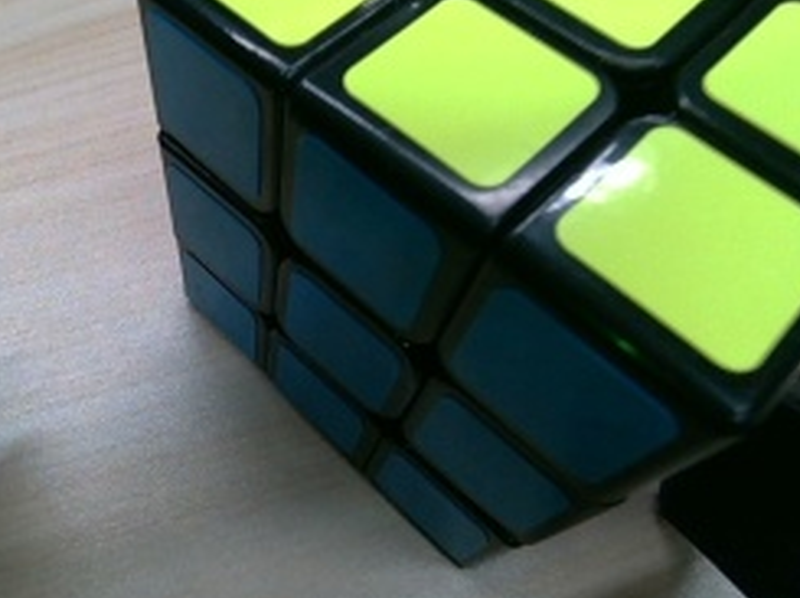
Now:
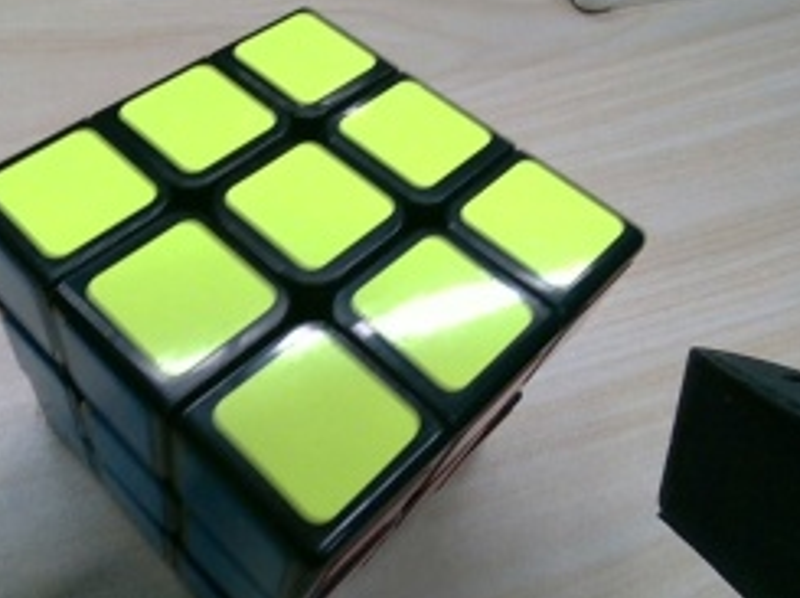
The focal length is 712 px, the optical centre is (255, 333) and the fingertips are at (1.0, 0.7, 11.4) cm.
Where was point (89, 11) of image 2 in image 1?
out of view
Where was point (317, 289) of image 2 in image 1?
[651, 74]
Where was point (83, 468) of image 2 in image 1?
[241, 356]
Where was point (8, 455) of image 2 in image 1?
[149, 345]
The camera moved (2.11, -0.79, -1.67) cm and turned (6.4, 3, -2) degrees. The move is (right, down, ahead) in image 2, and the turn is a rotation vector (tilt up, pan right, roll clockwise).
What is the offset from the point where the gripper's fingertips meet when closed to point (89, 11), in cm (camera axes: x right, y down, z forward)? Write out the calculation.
Match in image 1: out of view, so can't triangulate
Depth ~ 19.1 cm
Right of the camera = (x - centre x) * depth / focal length = (89 - 255) * 19.1 / 712 = -4.5 cm
Down from the camera = (y - centre y) * depth / focal length = (11 - 333) * 19.1 / 712 = -8.6 cm
Offset = (right, down, depth) - fingertips = (-4.5, -8.6, 19.1) - (1.0, 0.7, 11.4) = (-5.5, -9.3, 7.7) cm
Would the fingertips close on that exact spot? no
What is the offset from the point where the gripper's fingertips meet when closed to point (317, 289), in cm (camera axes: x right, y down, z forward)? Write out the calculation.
Match in image 1: (651, 74)
Lens distortion: small
Without the rotation = (651, 74) rotated by (-6.4, -3, 2) degrees = (599, 179)
Parallax in x = 599 - 317 = 282 px
Pixels from centre = 599 - 255 = 344 px
Depth = (focal length * move right - pixels from centre * move ahead) / parallax = (712 * 2.11 - 344 * (-1.67)) / 282 = (1502.32 - (-574.48)) / 282 = 2076.8 / 282 = 7.4 cm
Right of the camera = (x - centre x) * depth / focal length = (317 - 255) * 7.4 / 712 = 0.6 cm
Down from the camera = (y - centre y) * depth / focal length = (289 - 333) * 7.4 / 712 = -0.5 cm
Offset = (right, down, depth) - fingertips = (0.6, -0.5, 7.4) - (1.0, 0.7, 11.4) = (-0.4, -1.2, -4.0) cm
Would the fingertips close on that exact spot? no
